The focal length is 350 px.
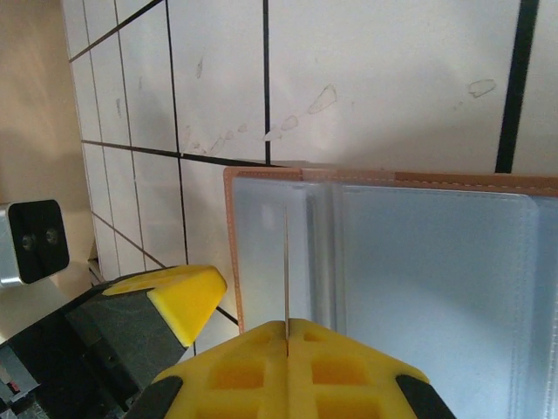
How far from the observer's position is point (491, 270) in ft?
0.29

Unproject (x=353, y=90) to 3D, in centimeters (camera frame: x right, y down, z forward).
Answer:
(2.6, -4.3, 12.1)

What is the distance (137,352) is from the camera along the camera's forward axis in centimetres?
17.1

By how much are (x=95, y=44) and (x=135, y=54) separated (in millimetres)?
113

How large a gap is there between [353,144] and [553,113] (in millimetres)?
59

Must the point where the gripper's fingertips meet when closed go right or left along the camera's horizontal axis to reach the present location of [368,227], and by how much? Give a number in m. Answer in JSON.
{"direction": "right", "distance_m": 0.028}

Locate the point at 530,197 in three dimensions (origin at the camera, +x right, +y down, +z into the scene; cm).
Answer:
(5.9, -0.4, 8.0)

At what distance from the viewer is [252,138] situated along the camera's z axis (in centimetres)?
17.1

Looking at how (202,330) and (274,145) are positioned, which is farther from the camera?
(202,330)

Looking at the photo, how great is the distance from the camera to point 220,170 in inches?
7.90

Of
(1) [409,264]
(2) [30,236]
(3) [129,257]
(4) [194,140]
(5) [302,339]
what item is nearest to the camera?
(5) [302,339]

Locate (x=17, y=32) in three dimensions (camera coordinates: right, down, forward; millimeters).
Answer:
(-354, -245, 464)

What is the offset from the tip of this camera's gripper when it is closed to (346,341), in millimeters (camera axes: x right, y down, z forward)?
(13, -6, -17)

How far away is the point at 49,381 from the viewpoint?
0.503ft

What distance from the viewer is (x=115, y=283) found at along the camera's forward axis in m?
0.21

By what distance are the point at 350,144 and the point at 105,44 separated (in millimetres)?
302

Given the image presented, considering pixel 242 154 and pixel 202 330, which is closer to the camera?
pixel 242 154

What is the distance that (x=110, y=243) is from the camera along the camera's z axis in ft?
1.45

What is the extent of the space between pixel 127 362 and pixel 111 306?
30 millimetres

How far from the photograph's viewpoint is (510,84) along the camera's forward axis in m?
0.09

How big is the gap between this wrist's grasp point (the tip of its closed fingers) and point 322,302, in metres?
0.05

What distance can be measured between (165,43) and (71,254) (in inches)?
18.36

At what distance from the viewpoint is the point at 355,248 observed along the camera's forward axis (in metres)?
0.12

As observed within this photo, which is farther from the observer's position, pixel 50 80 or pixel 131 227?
pixel 50 80

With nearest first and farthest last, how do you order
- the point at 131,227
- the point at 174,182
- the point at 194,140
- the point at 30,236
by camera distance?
the point at 30,236 → the point at 194,140 → the point at 174,182 → the point at 131,227

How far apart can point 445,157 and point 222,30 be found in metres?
0.13

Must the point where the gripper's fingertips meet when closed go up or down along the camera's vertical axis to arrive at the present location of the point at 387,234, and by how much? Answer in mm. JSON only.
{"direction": "up", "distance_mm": 28}
